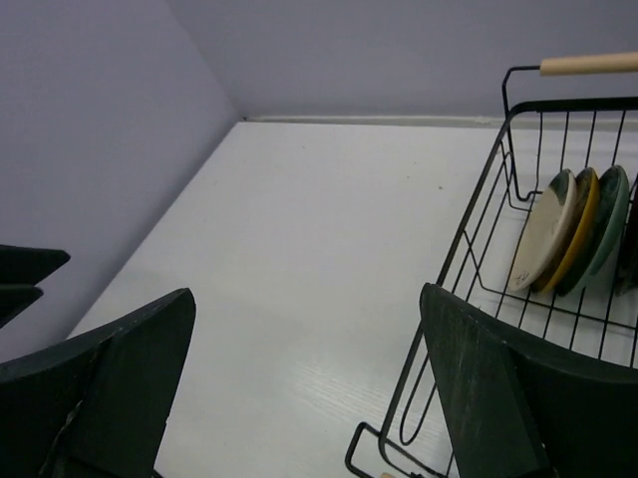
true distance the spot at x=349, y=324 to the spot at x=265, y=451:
19.3cm.
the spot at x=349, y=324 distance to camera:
54.9cm.
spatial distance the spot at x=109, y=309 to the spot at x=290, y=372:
44.1cm.
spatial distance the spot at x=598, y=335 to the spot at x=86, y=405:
49.6cm.
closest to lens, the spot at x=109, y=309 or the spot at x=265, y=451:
The spot at x=265, y=451.
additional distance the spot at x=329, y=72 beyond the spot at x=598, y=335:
38.4cm.
